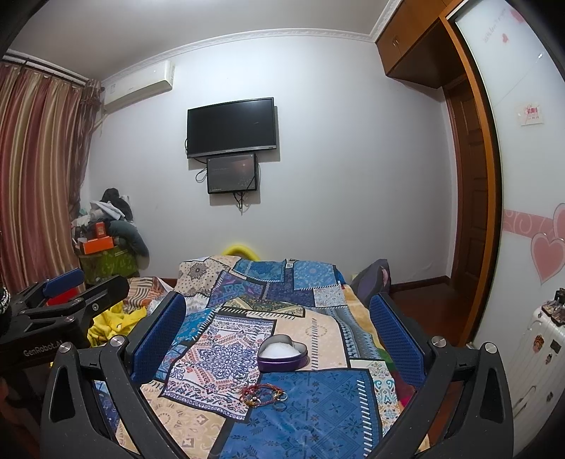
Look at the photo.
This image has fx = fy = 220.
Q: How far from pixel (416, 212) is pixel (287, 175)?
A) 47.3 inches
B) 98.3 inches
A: A
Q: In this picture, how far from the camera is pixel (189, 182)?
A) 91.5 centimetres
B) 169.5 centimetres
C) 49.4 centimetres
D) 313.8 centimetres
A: B
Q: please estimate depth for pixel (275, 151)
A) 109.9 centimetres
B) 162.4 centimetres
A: B
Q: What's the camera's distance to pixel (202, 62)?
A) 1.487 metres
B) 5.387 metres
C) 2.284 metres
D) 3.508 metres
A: A
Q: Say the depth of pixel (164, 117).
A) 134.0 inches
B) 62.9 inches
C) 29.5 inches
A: B
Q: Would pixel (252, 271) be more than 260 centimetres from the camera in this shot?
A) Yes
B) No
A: B
